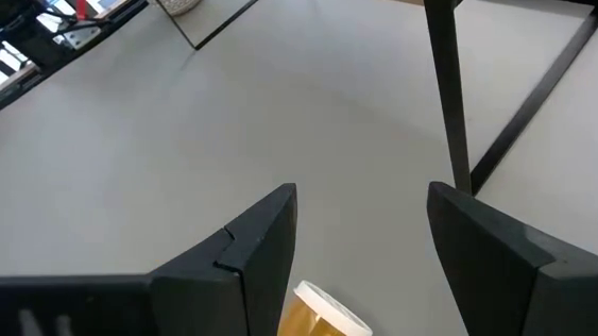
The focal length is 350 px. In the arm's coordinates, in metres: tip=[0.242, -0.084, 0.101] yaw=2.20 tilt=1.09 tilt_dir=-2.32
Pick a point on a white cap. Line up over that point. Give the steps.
White cap: pixel (317, 299)
Spot straight below the gripper: (429, 302)
Offset right in the picture ≈ -0.051 m
Offset up in the picture ≈ -0.004 m
Picture right, in the arm's axes = (cos(yaw), sin(yaw)) = (cos(2.20), sin(2.20)) = (-0.589, 0.808)
Picture up, in the arm's axes = (-sin(yaw), cos(yaw)) = (-0.808, -0.589)
Move = offset right × picture right + offset up × picture up = -0.051 × (-0.589, 0.808) + (-0.004) × (-0.808, -0.589) = (0.033, -0.039) m
Goal = tip + move = (0.242, -0.084) + (0.033, -0.039) = (0.275, -0.123) m
Distance to move = √(0.033² + (-0.039)²) = 0.051 m
Lined up before moving (within 0.02 m)? 0.051 ≥ 0.02, so no
